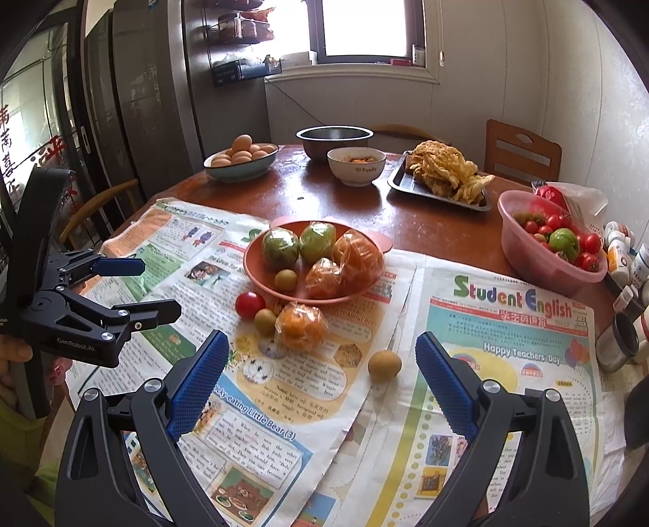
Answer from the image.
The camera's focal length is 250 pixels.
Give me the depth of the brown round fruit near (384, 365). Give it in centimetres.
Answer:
17.5
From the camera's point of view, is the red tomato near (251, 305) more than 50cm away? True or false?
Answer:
false
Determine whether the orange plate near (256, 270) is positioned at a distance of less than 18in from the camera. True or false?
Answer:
true
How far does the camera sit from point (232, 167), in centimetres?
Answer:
45.9
